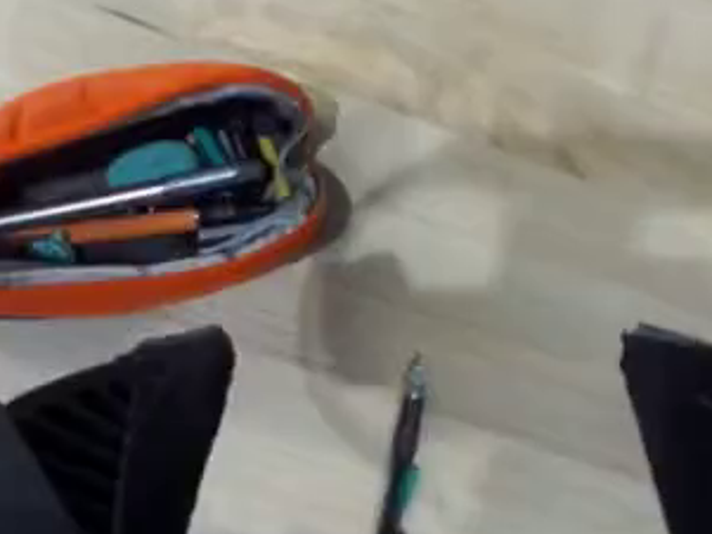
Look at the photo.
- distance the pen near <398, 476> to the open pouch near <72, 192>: 20.7 cm.
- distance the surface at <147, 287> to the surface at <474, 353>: 16.4 cm.
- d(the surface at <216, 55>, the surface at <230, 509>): 22.8 cm.
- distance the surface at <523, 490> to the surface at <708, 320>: 12.8 cm.
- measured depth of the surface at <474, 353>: 43.4 cm.
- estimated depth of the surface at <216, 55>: 43.0 cm.
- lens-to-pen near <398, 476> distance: 43.5 cm.
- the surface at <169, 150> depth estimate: 40.6 cm.
